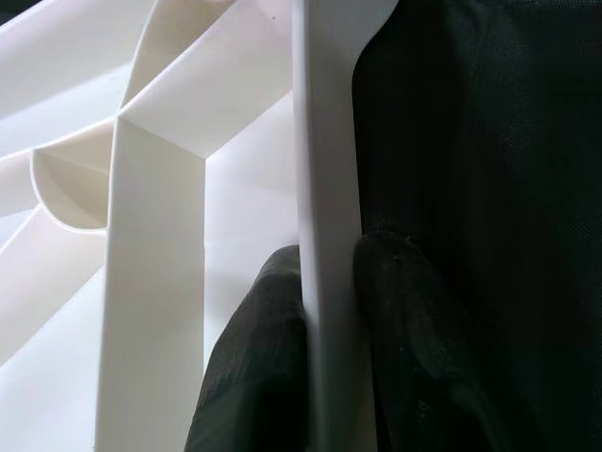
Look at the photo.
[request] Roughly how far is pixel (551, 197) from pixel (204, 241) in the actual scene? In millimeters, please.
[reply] Around 105 millimeters.
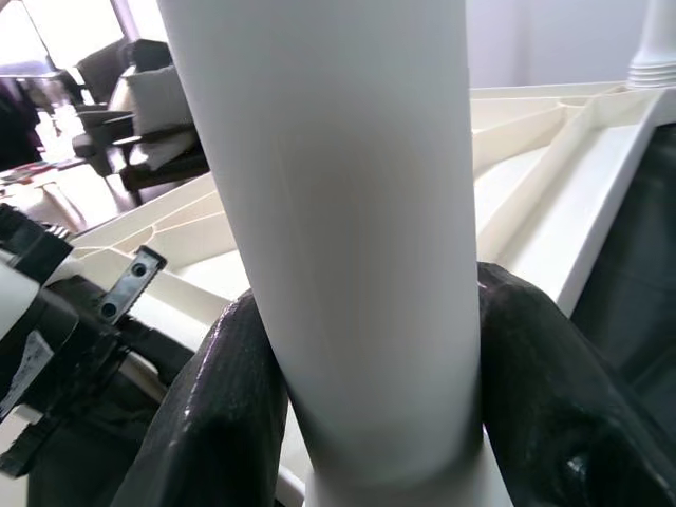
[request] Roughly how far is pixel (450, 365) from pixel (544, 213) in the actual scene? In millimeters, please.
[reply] Around 239 millimeters.
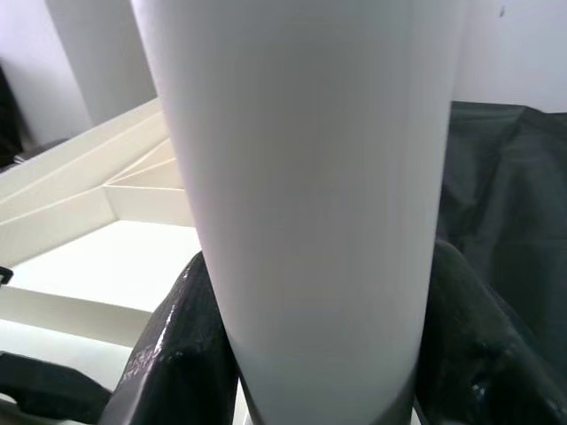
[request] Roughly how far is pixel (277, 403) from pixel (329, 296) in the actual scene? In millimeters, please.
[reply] Around 24 millimeters.
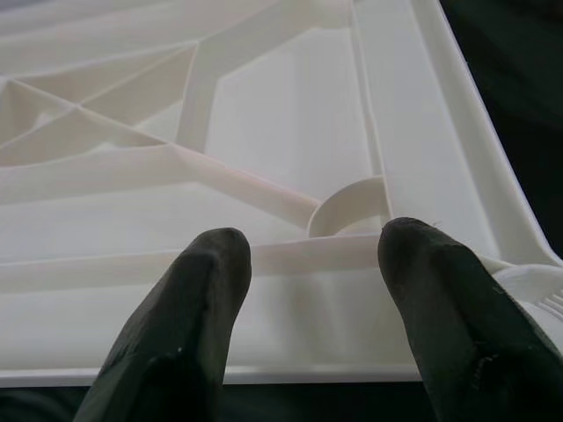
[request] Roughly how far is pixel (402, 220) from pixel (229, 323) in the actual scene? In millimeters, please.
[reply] Around 52 millimeters.
